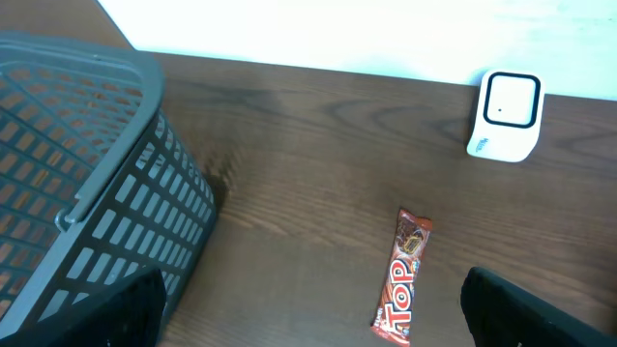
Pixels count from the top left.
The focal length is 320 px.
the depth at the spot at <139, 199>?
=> Roughly 31.7 cm.
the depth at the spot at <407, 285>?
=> Roughly 42.4 cm.
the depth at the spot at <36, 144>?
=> Roughly 45.0 cm.
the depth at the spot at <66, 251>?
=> Roughly 23.3 cm.
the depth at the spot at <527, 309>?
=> Roughly 6.9 cm.
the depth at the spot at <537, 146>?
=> Roughly 50.9 cm.
